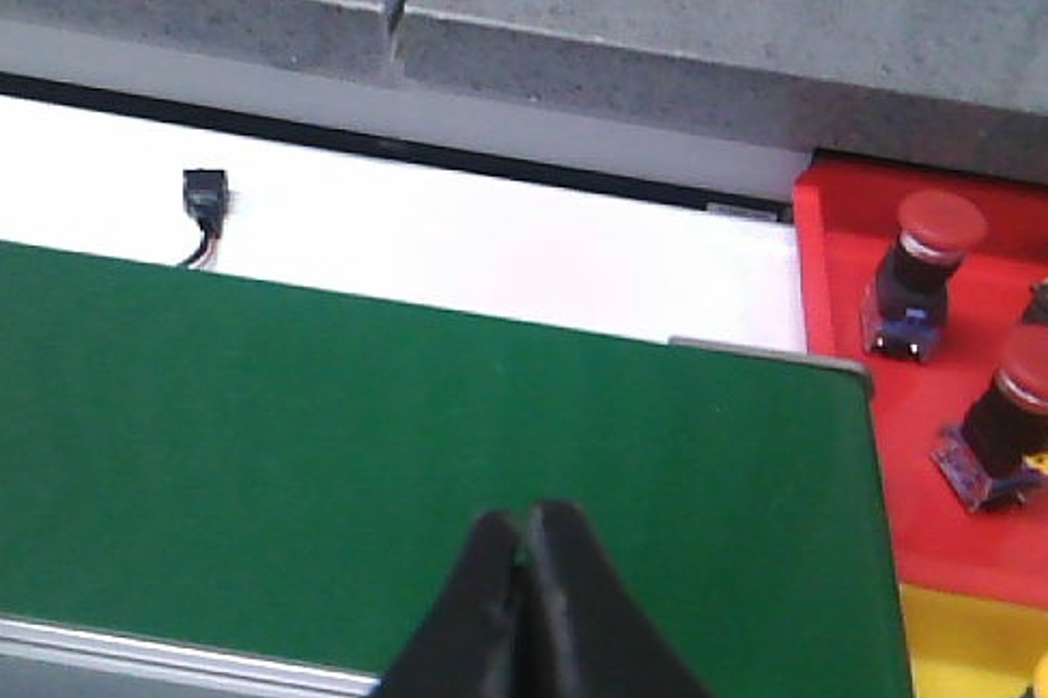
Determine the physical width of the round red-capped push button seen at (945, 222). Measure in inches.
1.4 inches
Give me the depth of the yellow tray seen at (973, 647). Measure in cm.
39.1 centimetres
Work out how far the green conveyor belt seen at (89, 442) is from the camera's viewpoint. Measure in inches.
13.7 inches
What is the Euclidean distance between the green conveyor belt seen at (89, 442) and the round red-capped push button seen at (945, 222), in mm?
352 millimetres
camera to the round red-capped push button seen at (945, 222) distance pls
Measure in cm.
46.0 centimetres
